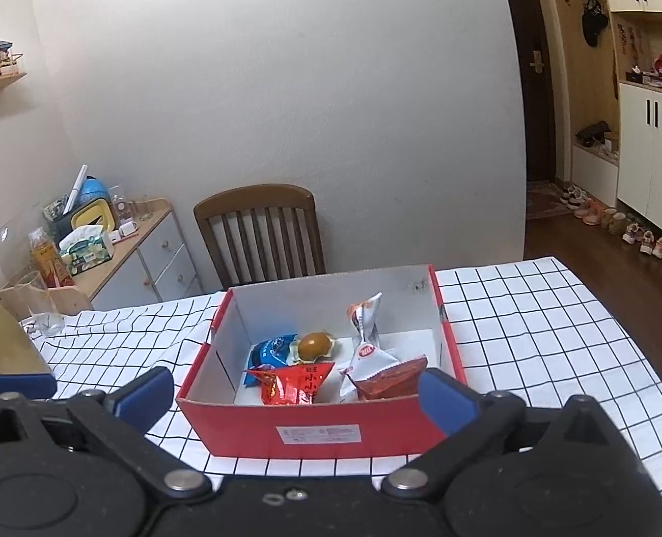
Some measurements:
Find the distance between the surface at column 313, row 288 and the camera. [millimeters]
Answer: 502 millimetres
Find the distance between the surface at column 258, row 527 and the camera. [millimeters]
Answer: 44 millimetres
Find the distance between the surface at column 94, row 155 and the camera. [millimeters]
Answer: 1152 millimetres
